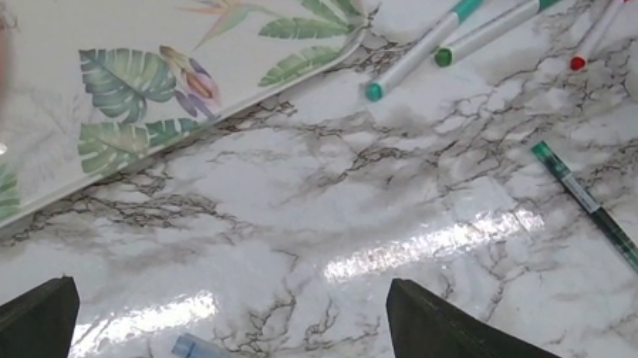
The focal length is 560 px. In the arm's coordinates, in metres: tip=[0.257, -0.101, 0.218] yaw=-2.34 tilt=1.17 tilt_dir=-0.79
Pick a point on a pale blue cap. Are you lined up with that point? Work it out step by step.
Pale blue cap: at (206, 353)
Where the gripper would land if lowered straight down: (226, 348)
Offset right in the picture ≈ -0.012 m
Offset up in the picture ≈ -0.003 m
Picture right, in the arm's axes = (cos(yaw), sin(yaw)) = (cos(-2.34), sin(-2.34)) = (-0.696, -0.718)
Picture up, in the arm's axes = (-sin(yaw), cos(yaw)) = (0.718, -0.696)
Move = offset right * picture right + offset up * picture up = -0.012 * (-0.696, -0.718) + (-0.003) * (0.718, -0.696) = (0.006, 0.011) m
Goal = tip + move = (0.257, -0.101) + (0.006, 0.011) = (0.263, -0.090) m
Distance to move = sqrt(0.006^2 + 0.011^2) = 0.013 m
Lined up (within 0.02 m)? 0.013 < 0.02, so yes
